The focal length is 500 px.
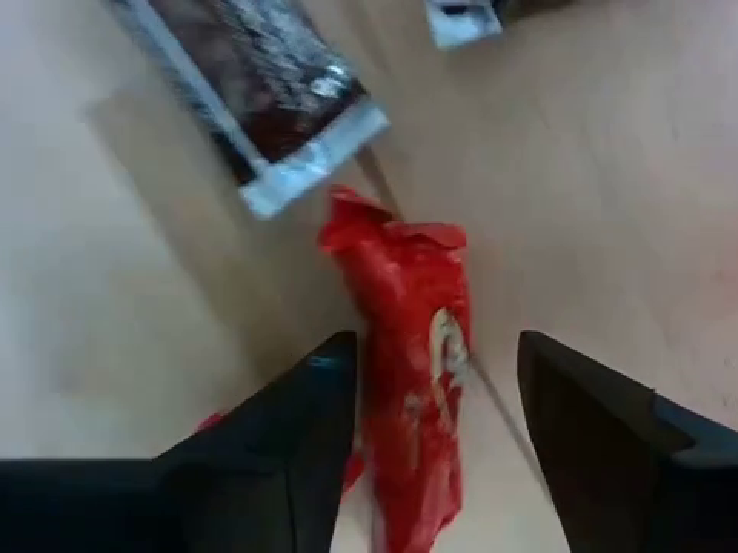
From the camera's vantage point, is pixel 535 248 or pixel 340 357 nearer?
pixel 340 357

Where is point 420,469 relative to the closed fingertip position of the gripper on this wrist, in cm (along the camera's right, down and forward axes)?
(-0.7, 2.2, -0.6)

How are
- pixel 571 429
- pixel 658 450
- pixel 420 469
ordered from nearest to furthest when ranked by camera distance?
pixel 658 450
pixel 571 429
pixel 420 469

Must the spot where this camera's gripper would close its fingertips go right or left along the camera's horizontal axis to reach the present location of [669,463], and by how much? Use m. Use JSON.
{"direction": "right", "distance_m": 0.018}

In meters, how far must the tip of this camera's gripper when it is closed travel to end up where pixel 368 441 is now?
0.03

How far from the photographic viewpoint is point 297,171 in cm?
10.3

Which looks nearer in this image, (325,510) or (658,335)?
(325,510)

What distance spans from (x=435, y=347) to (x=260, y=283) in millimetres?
42

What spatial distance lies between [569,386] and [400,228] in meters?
0.04

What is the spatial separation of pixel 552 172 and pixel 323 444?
7.7 cm

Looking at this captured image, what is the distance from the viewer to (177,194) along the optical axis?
0.11 m

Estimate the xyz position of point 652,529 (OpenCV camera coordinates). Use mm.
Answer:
(36, 32, 60)

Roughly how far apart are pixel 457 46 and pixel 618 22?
0.04 meters

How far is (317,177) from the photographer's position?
4.07 inches

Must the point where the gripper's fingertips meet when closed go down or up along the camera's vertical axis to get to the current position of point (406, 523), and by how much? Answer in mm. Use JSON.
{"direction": "down", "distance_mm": 35}

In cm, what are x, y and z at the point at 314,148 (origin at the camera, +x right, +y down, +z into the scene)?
(-1.1, -2.6, 10.2)

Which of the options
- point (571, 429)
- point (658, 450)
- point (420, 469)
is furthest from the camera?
point (420, 469)

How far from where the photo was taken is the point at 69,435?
0.385 feet

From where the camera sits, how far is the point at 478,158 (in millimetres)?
110

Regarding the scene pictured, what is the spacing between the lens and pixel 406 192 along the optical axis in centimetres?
11.0

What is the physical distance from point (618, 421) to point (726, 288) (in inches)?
2.95

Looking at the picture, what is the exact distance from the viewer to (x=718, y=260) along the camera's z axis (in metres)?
0.12

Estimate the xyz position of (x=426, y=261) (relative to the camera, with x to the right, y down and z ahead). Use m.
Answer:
(0.011, -0.003, 0.097)

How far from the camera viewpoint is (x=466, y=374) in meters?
0.12

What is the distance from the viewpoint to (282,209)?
11.0 centimetres

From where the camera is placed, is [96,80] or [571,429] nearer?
[571,429]

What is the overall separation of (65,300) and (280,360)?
48mm
